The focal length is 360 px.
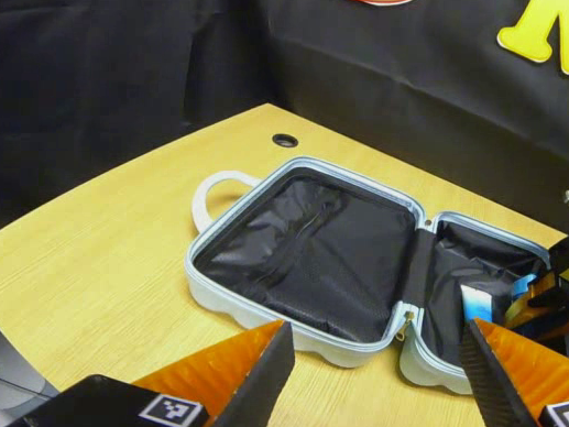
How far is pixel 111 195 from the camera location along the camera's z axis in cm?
45.2

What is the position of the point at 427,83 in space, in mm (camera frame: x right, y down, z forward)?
(267, -290, 590)

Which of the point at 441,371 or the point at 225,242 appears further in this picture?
the point at 225,242

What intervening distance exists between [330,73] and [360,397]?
0.666 m

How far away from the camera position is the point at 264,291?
343 millimetres

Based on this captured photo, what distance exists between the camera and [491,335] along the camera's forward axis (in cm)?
11.6

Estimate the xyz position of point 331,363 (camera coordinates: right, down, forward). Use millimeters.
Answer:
(37, 174, 324)

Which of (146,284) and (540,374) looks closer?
(540,374)

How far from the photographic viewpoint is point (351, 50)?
62.9 cm

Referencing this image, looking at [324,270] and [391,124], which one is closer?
[324,270]

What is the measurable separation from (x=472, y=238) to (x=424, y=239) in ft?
0.391

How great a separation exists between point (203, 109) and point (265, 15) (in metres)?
0.315

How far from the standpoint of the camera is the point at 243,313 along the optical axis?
0.322 m

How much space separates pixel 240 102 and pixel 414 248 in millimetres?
618

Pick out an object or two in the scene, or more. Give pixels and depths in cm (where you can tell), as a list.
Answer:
- pale suitcase [215,298]: 32.8 cm
- wooden table [94,265]

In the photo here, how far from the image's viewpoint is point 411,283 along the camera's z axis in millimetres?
342

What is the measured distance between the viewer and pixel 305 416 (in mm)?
274

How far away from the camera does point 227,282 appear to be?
34.3 cm
